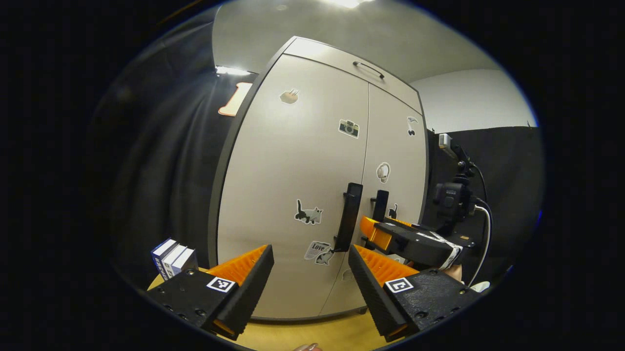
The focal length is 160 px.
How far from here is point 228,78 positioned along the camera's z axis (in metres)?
0.71

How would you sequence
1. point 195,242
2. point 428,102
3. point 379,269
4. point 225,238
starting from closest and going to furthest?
point 379,269, point 225,238, point 195,242, point 428,102

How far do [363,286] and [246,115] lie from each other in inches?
12.12

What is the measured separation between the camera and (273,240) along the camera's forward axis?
0.24 meters

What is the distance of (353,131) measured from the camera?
31.1 cm

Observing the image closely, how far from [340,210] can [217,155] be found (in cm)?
68.8

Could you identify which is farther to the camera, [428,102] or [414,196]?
[428,102]

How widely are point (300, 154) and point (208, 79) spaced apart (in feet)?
3.06

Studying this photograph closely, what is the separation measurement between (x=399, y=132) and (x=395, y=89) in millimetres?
193

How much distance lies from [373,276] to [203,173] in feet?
2.67

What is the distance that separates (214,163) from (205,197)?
199mm

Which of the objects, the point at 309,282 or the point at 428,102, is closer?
the point at 309,282

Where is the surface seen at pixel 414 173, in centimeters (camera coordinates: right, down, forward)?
(28.4, -1.4, 36.8)

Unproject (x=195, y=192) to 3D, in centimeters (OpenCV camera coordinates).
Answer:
(-57.9, 8.2, 61.4)

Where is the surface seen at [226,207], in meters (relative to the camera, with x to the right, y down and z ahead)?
(-0.137, 0.054, 0.221)

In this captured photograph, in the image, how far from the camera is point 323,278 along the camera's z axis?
27.1cm

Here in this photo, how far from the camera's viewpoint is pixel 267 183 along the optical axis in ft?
0.81

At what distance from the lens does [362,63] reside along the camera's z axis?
13.84 inches

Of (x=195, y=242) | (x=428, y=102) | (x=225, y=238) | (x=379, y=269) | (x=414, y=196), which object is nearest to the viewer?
(x=379, y=269)

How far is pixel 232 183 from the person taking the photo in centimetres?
22.7

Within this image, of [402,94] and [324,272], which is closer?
[324,272]

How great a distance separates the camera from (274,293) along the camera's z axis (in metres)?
0.23

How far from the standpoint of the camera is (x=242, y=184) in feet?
0.77
